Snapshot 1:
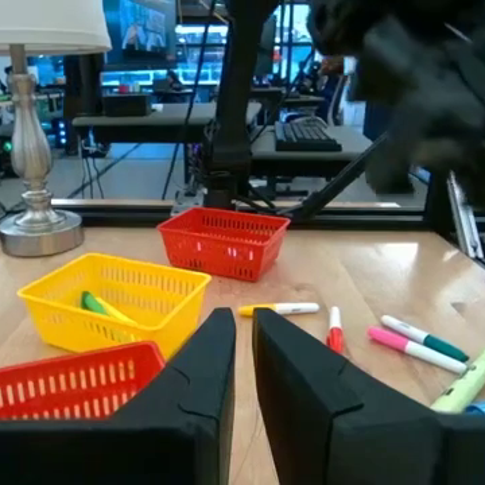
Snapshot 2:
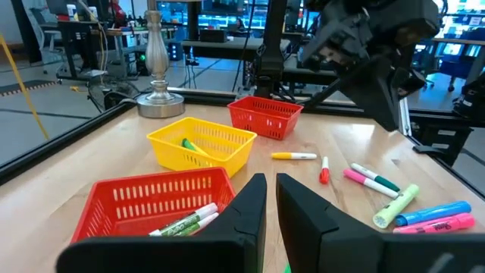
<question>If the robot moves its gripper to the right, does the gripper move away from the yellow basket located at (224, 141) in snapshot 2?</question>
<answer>Yes</answer>
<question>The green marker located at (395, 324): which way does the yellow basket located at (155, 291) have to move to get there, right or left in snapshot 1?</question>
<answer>right</answer>
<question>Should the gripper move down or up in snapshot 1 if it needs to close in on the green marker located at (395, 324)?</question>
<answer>down</answer>
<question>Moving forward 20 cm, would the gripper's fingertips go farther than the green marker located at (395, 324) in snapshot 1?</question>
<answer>No</answer>
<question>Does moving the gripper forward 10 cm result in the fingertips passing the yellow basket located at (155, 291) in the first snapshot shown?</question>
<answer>No</answer>
